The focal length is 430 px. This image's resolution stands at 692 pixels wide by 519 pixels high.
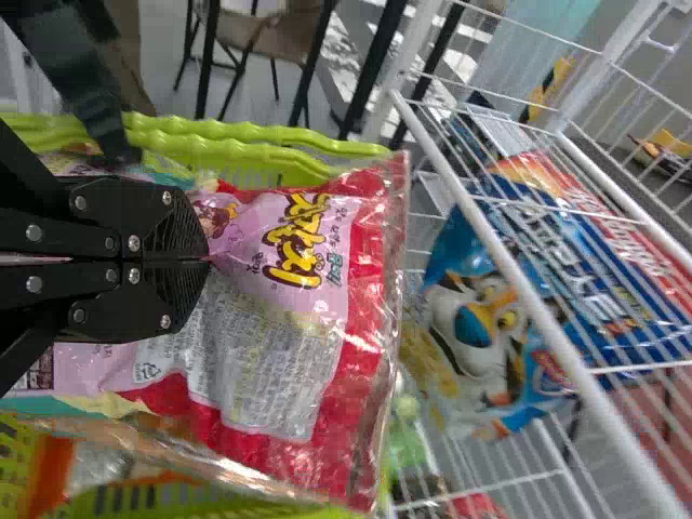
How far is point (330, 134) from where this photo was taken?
235.2 cm

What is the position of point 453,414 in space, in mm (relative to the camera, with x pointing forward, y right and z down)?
(478, 115, 178)

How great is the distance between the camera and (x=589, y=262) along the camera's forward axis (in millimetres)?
414

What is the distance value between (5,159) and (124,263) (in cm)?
4.5

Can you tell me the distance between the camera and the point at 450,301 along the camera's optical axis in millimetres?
497

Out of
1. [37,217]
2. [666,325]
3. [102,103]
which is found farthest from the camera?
[666,325]

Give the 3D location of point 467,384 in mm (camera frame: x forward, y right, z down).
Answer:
(464, 127, 139)

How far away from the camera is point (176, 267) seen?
0.16m

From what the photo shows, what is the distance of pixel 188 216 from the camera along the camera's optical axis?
0.531 ft

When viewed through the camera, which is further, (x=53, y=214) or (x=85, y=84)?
(x=85, y=84)

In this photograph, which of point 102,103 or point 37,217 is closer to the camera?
point 37,217

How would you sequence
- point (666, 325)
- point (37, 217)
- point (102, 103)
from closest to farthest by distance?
point (37, 217)
point (102, 103)
point (666, 325)

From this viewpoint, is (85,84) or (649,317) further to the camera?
(649,317)

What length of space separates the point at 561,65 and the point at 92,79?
81.88 inches

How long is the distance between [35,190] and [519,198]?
450mm

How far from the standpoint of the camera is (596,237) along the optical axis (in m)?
0.43

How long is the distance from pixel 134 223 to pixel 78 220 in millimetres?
18

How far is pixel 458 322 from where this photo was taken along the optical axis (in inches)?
18.93

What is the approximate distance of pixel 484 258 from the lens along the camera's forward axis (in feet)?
1.57

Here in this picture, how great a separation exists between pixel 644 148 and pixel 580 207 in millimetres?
1030

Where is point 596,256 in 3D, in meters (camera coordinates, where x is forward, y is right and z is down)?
(0.424, 0.246, 0.000)

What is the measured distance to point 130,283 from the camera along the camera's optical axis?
13.2 centimetres

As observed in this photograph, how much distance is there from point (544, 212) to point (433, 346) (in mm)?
195
